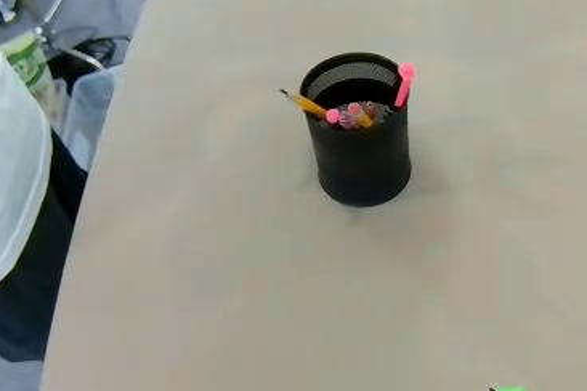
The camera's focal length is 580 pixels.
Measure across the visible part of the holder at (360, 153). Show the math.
Actual span: about 12.5 cm
Edge pixels: (345, 55), (377, 204)
Span in the image = sqrt((377 - 345)^2 + (204 - 55)^2) = 152 px
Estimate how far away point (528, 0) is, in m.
0.592
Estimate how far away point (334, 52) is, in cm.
58.9
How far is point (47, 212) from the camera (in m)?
0.752
